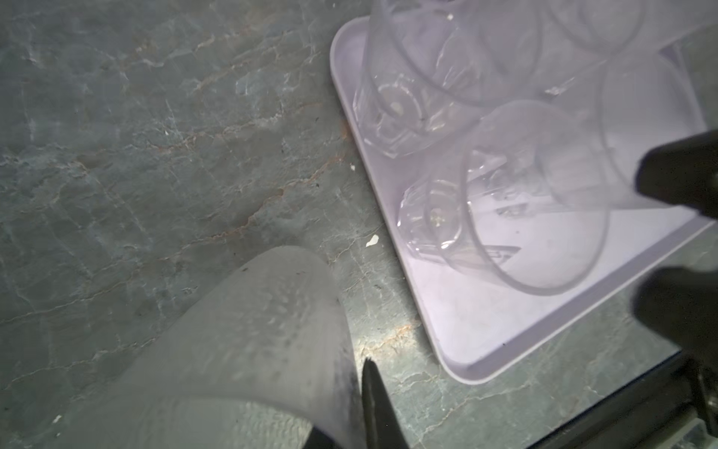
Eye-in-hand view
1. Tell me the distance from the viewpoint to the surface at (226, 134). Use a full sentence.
The depth of the surface at (226, 134) is 0.173m.
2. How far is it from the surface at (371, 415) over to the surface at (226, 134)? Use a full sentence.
Going straight from the surface at (371, 415) to the surface at (226, 134) covers 0.177m.
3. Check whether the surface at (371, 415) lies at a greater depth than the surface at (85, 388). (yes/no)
No.
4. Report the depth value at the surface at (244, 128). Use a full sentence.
The range from the camera to the surface at (244, 128) is 0.176m.
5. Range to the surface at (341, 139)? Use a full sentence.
The surface at (341, 139) is at a depth of 0.192m.
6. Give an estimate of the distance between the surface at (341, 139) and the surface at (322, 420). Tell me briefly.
Straight-line distance, the surface at (341, 139) to the surface at (322, 420): 0.168m.
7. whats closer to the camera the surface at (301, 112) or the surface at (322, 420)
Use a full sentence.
The nearer to the camera, of the surface at (301, 112) and the surface at (322, 420), is the surface at (322, 420).
